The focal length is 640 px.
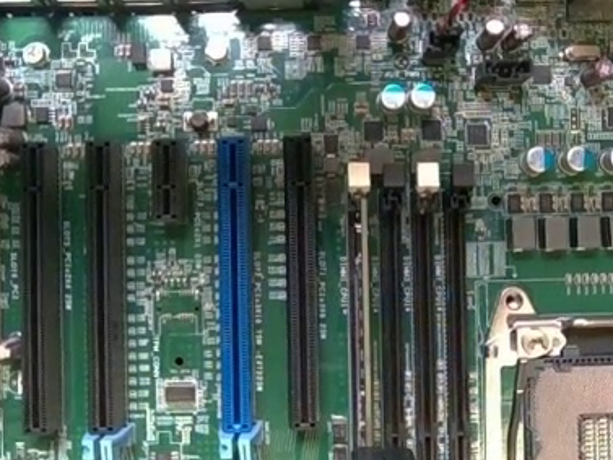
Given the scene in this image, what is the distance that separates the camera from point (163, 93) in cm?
20.9

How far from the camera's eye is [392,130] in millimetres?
206

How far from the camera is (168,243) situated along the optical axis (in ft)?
0.68

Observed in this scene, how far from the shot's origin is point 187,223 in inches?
8.16

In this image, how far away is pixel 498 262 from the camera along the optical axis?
203mm

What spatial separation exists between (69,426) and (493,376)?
0.14 meters

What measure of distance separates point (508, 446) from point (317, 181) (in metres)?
0.10

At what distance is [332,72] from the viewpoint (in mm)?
207

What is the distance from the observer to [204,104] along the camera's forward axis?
0.21 metres

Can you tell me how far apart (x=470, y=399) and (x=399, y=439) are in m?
0.03

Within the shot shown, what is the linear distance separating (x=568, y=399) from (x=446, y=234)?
0.07 m

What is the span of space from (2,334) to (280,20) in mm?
134

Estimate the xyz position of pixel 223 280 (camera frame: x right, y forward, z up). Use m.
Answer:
(-0.025, 0.196, -0.015)

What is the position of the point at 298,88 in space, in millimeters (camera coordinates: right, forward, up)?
(-2, 207, 46)

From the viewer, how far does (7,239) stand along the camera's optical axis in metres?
0.21

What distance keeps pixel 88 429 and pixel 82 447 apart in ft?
0.04

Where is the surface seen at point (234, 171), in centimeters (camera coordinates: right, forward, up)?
(-2.2, 19.8, 1.8)

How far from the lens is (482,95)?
0.21 m
